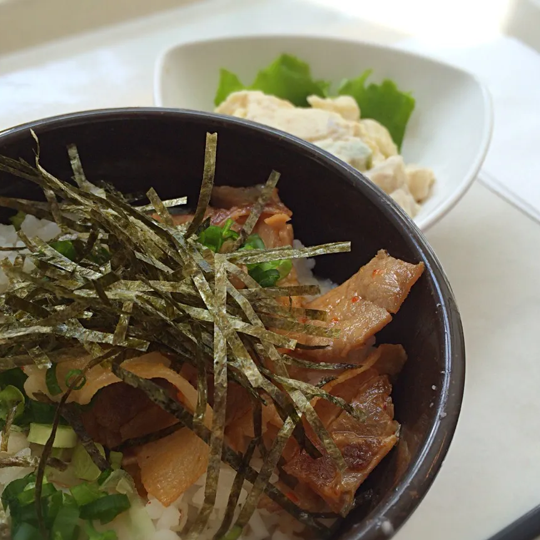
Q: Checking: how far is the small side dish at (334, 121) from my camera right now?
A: 13.2 in
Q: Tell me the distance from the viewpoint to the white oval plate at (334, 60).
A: 15.0 in
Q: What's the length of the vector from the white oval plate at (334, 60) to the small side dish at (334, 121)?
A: 2.3 in
